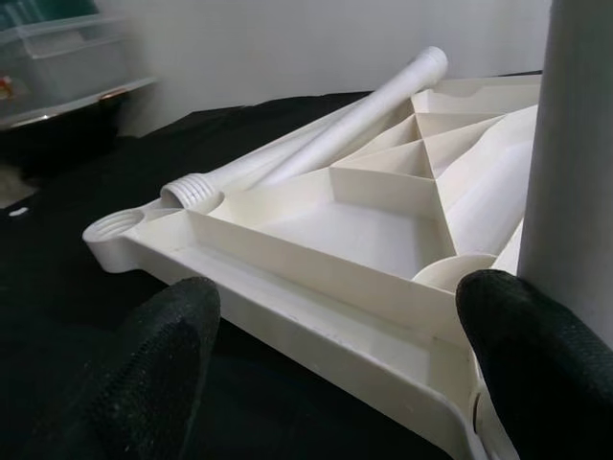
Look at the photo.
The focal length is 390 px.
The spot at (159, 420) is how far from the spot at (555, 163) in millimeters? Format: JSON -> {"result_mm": 84}
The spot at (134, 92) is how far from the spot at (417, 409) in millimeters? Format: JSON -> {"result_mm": 988}
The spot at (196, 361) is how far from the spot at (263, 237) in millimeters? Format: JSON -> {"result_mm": 141}
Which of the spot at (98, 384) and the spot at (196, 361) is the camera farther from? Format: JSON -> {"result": "spot at (196, 361)"}
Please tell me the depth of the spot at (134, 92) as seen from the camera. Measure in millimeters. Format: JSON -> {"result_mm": 924}
